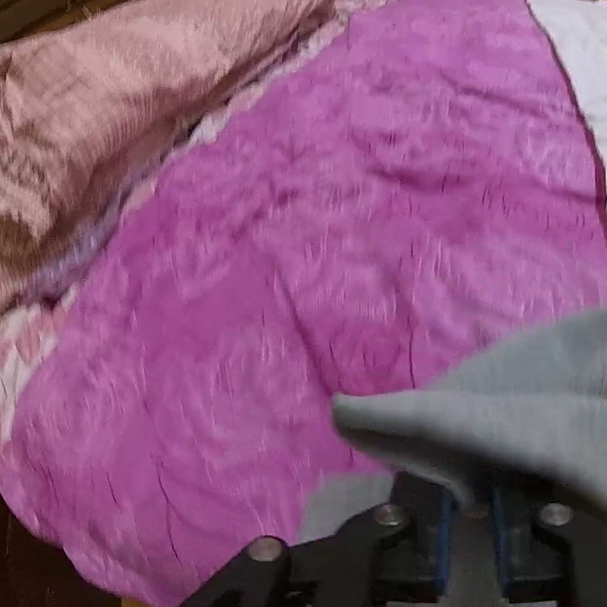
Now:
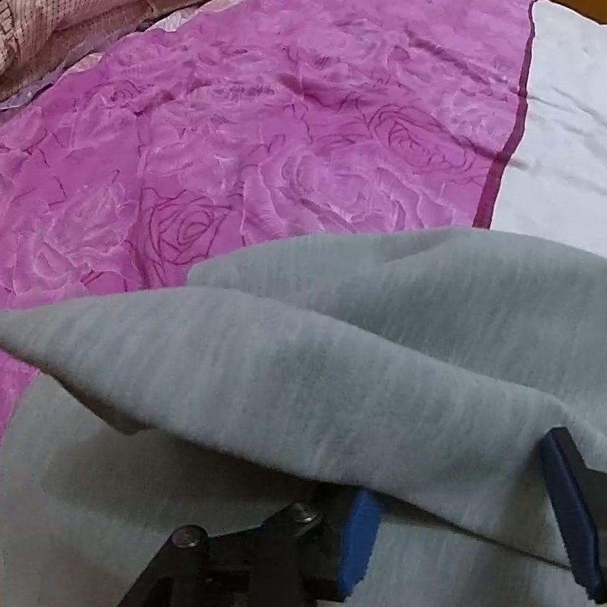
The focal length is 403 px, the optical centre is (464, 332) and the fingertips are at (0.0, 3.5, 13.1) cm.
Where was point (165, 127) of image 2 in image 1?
[285, 253]
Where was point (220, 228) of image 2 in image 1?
[412, 350]
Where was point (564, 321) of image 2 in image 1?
out of view
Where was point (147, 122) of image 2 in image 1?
[254, 248]
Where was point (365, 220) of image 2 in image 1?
[534, 307]
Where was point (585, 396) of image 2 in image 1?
out of view
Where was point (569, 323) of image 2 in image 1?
out of view
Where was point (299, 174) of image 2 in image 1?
[456, 275]
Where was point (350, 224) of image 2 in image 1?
[525, 317]
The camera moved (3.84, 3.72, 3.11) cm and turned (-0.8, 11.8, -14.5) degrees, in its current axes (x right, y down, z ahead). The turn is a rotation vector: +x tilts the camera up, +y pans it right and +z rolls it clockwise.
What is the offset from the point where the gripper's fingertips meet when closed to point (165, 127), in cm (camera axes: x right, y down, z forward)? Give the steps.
Same point in image 1: (285, 253)
Lens distortion: too large to triangulate
Estimated depth ~ 16.3 cm
Right of the camera ~ -17.4 cm
Down from the camera ~ -11.9 cm
Offset = (right, down, depth) - fingertips = (-17.4, -11.9, 16.3) - (0.0, 3.5, 13.1) = (-17.4, -15.4, 3.2) cm
Would the fingertips close on that exact spot? no
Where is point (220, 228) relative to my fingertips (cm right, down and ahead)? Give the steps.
Same point in image 1: (412, 350)
Lens distortion: too large to triangulate
Estimated depth ~ 13.7 cm
Right of the camera ~ -9.8 cm
Down from the camera ~ -4.2 cm
Offset = (right, down, depth) - fingertips = (-9.8, -4.2, 13.7) - (0.0, 3.5, 13.1) = (-9.8, -7.7, 0.6) cm
Would the fingertips close on that exact spot? no
